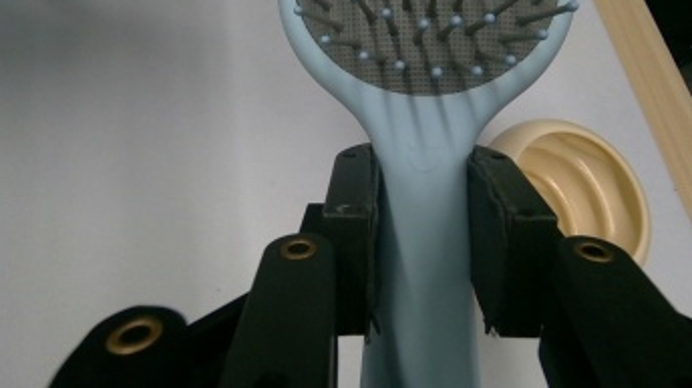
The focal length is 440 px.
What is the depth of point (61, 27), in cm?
29.5
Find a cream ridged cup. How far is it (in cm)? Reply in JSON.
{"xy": [576, 169], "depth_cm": 26.9}
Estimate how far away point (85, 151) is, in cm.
27.1
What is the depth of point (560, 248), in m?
0.07
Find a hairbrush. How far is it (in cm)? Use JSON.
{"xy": [427, 5], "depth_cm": 8.7}
